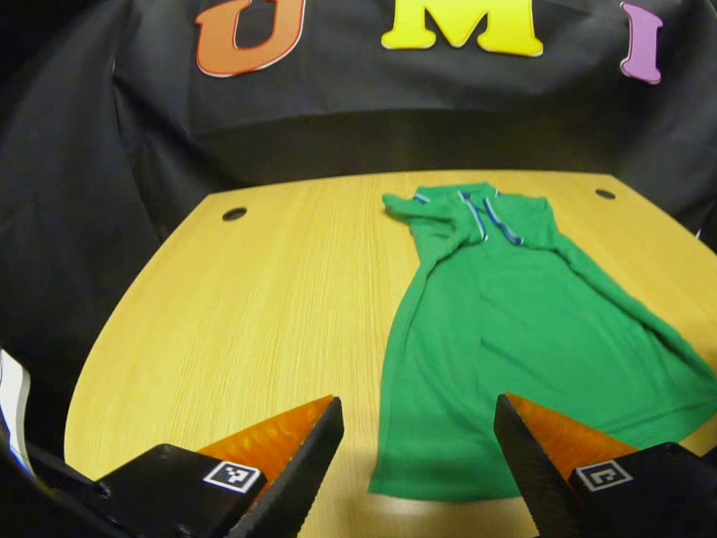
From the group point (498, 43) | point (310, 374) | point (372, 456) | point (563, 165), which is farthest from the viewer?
point (563, 165)

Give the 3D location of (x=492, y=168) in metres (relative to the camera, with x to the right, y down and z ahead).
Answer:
(0.303, -0.269, 0.578)

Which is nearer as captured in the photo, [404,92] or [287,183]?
[404,92]

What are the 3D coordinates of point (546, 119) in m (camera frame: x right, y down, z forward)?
(0.405, -0.391, 0.462)

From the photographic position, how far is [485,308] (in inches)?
11.33

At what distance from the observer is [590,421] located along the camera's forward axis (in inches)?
6.23

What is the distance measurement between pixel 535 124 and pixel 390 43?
380 millimetres

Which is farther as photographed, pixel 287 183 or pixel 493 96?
pixel 287 183

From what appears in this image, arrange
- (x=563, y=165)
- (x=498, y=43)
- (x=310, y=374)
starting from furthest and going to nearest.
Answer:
1. (x=563, y=165)
2. (x=498, y=43)
3. (x=310, y=374)

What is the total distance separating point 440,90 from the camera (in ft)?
1.506

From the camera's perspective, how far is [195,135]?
0.537 metres

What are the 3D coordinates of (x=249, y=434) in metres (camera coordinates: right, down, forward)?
(-0.047, 0.072, 0.090)

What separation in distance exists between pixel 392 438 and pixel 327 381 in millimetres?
80

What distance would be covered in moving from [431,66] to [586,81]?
0.373 meters

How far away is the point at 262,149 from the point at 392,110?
11.74 inches

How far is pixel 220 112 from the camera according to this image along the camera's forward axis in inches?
19.82

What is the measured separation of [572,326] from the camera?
243 millimetres

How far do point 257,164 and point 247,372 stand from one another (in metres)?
0.526

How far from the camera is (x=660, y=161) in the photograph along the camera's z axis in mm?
361

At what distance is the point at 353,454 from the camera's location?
7.44 inches

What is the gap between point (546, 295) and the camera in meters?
0.285

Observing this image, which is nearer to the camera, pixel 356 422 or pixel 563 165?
pixel 356 422

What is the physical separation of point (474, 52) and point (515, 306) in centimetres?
55.5
